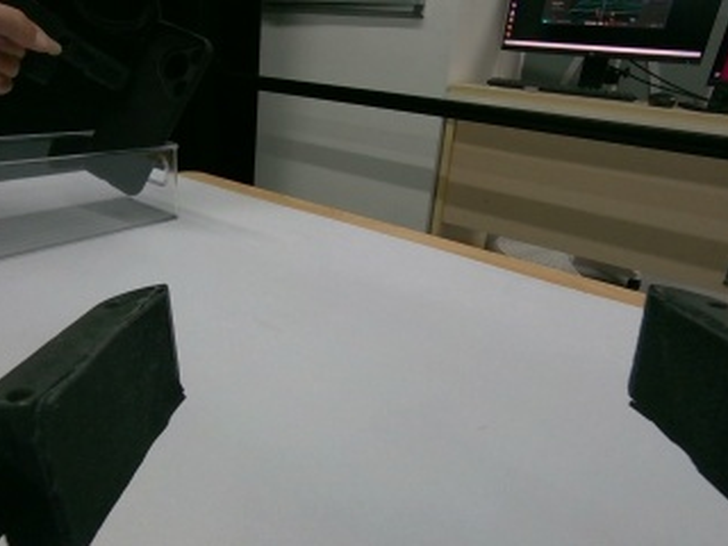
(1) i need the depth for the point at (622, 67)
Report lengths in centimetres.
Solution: Depth: 177 centimetres.
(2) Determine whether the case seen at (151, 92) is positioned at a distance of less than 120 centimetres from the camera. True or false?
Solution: True
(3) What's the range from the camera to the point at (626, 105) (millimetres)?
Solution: Depth: 1243 millimetres.
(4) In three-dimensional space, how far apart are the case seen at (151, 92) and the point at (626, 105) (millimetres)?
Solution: Estimated: 1184 millimetres.
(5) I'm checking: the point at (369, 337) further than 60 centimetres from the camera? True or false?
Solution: False
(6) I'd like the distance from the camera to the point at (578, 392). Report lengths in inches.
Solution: Somewhere near 11 inches.
